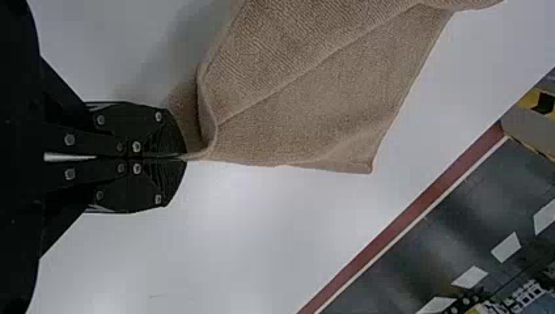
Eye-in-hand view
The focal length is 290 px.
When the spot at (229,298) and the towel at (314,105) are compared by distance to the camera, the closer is the towel at (314,105).
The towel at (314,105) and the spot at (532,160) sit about 418.8cm from each other.
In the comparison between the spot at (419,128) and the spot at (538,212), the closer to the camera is the spot at (419,128).
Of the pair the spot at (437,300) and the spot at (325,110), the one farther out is the spot at (437,300).
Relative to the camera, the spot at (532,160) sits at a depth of 329.9cm.
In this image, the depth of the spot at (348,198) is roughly 40.4cm.
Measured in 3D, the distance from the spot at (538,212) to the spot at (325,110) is 674.8cm.
